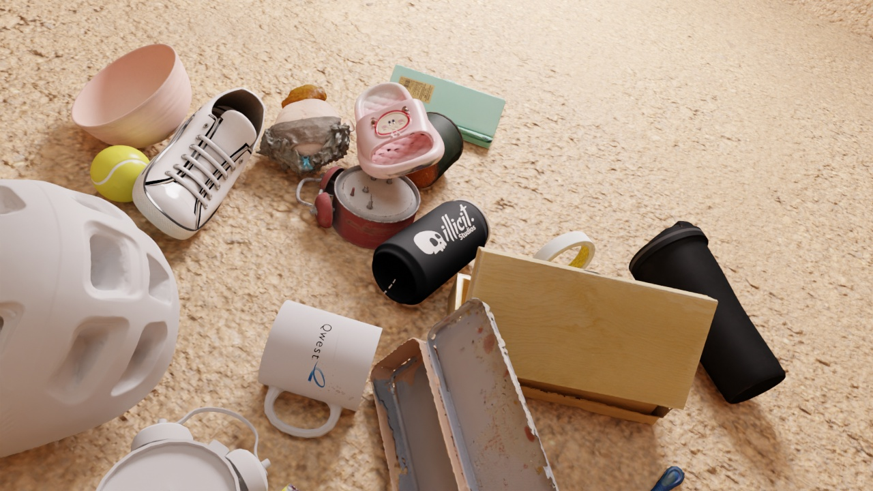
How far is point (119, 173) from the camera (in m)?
0.689
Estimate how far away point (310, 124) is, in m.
0.821
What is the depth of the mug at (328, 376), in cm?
60.1
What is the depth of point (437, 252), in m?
0.708
